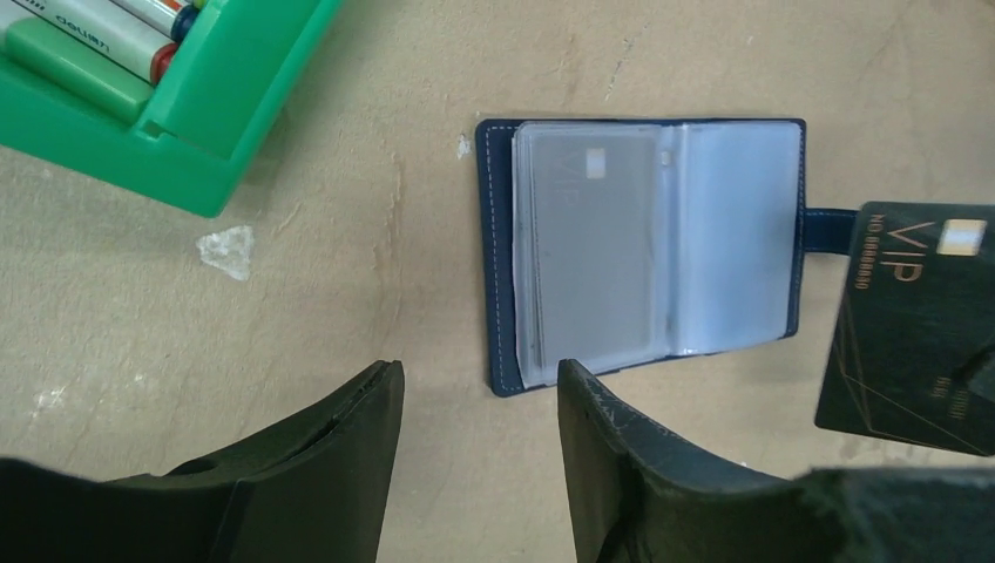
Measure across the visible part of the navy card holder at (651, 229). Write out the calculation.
True span ≈ 10.0 cm
Edge pixels: (661, 120), (675, 357)
Span in the image = √((675 - 661)² + (357 - 120)²) = 237 px
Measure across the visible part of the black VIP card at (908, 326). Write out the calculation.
True span ≈ 8.0 cm
Edge pixels: (905, 441), (912, 204)
Span in the image = √((912 - 905)² + (441 - 204)²) = 237 px
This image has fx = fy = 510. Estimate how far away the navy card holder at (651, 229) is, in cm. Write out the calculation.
Distance from the camera = focal length × true span / span in the image = 510 × 10.0 / 237 = 21.5 cm
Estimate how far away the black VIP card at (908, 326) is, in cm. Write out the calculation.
Distance from the camera = focal length × true span / span in the image = 510 × 8.0 / 237 = 17.2 cm
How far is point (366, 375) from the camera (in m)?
0.123
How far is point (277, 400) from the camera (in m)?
0.171
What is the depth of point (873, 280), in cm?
16.6
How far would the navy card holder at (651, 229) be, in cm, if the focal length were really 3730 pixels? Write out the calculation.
Distance from the camera = focal length × true span / span in the image = 3730 × 10.0 / 237 = 157.4 cm
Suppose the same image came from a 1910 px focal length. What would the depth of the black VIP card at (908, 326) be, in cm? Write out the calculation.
Distance from the camera = focal length × true span / span in the image = 1910 × 8.0 / 237 = 64.5 cm
